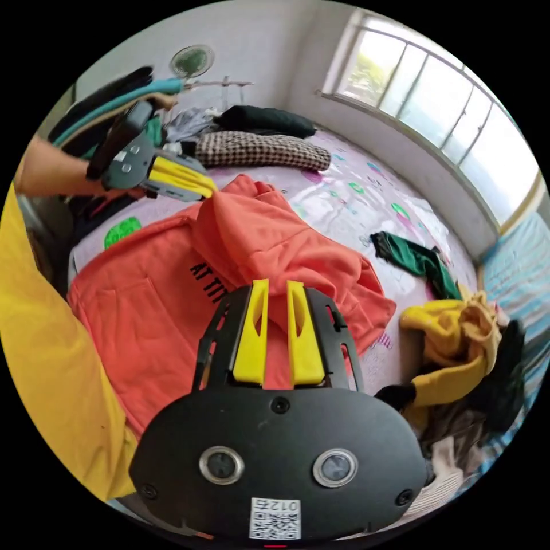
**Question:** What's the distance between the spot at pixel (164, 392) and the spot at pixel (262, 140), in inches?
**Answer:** Roughly 32.9in in a straight line.

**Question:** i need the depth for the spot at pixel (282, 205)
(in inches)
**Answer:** About 14.8in from the camera.

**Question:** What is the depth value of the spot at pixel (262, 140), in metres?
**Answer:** The spot at pixel (262, 140) sits about 0.506m away.

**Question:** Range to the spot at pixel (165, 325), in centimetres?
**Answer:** The camera is 25.0cm from the spot at pixel (165, 325).

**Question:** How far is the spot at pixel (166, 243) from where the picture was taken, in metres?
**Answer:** I'd say 0.327m.

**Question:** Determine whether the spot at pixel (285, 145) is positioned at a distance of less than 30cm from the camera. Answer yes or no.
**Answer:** No

